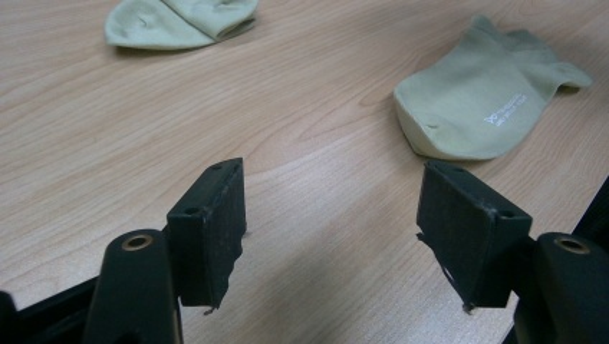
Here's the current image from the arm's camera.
Q1. How much is the distance from the spot at (522, 172) to the spot at (420, 209)?
A: 5.2 centimeters B: 10.9 centimeters
A1. B

Q2. Can you tell how far the spot at (211, 134) is from the camera?
A: 75.9 centimeters B: 35.7 centimeters C: 16.8 centimeters
A2. C

Q3. Range to the spot at (420, 209)?
A: 10.3 centimeters B: 19.4 centimeters C: 36.6 centimeters D: 5.5 centimeters
A3. A

Q4. distance from the spot at (499, 301) to the spot at (384, 149)?
A: 10.9 centimeters B: 18.0 centimeters
A4. A

Q5. What's the z-distance of the spot at (338, 310) from the camera?
A: 19.1 centimeters B: 7.5 centimeters C: 12.0 centimeters D: 4.7 centimeters
A5. C

